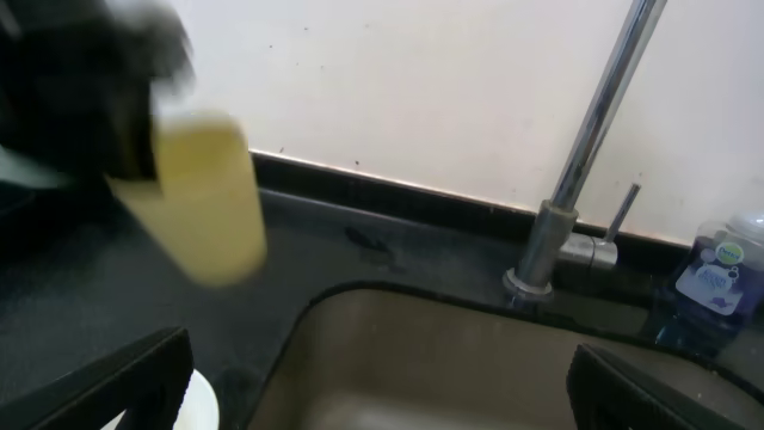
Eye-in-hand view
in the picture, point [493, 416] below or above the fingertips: Below
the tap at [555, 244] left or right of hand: Right
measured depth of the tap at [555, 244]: 38.2 centimeters
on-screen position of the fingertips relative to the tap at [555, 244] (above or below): Below
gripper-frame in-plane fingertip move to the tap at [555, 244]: Right 16.6 centimeters, then down 12.7 centimeters
